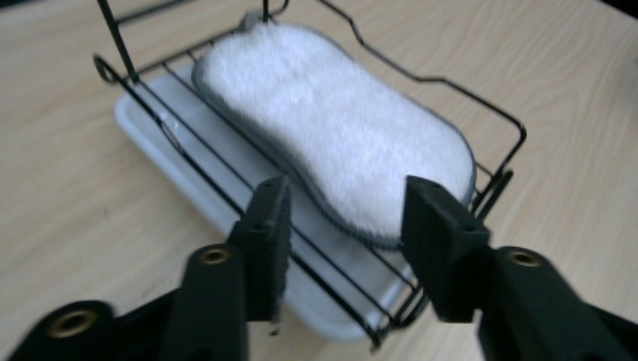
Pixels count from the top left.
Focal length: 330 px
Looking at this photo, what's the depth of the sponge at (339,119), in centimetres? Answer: 16.7 centimetres
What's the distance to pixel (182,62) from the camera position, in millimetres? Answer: 248 millimetres
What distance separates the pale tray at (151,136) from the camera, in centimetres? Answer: 18.0 centimetres
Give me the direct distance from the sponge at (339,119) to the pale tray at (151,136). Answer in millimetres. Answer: 104 millimetres
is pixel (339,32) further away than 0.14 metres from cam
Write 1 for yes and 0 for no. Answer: 1
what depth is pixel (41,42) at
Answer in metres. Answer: 0.238 metres
